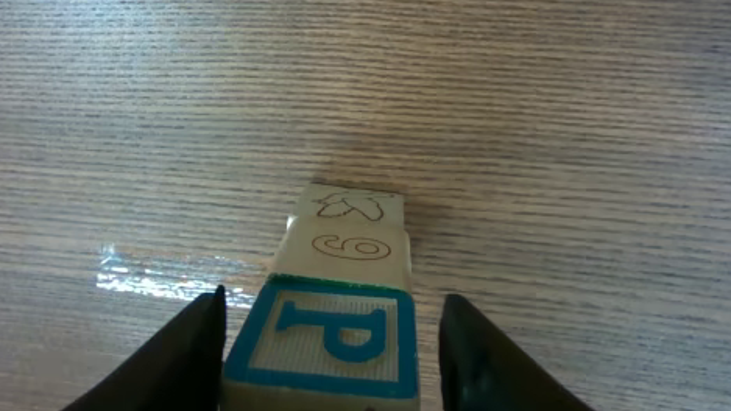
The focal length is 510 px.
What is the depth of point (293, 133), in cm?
15.7
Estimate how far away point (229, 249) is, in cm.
16.9
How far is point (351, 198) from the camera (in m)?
0.148
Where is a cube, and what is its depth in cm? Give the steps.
Position in the image: (321, 360)
Edge pixels: (234, 344), (415, 344)
Span in the image = 415 - 234 = 181 px
Real span: about 3.0 cm
Depth = focal length * real span / span in the image = 510 * 3.0 / 181 = 8.5 cm
